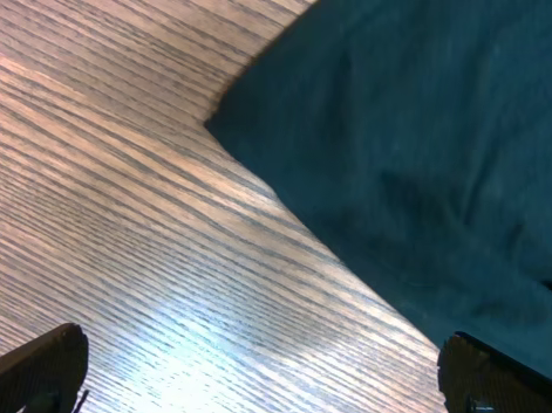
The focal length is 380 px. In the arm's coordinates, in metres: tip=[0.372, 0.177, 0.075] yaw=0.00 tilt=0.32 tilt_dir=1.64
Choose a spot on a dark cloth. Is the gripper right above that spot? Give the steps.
Dark cloth: pixel (430, 117)
Going straight down, the gripper lands at: (268, 261)
Error right in the picture ~ 0.069 m
Error up in the picture ~ 0.066 m
Picture right, in the arm's axes = (cos(yaw), sin(yaw)) = (cos(0.00), sin(0.00)) = (1.000, 0.000)
Picture up, in the arm's axes = (-sin(yaw), cos(yaw)) = (0.000, 1.000)
Move = error right * picture right + error up * picture up = 0.069 * (1.000, 0.000) + 0.066 * (0.000, 1.000) = (0.069, 0.066) m
Target = tip + move = (0.372, 0.177) + (0.069, 0.066) = (0.441, 0.243) m
Distance to move = sqrt(0.069**2 + 0.066**2) = 0.095 m
Lined up (within 0.02 m)? 0.095 >= 0.02, so no
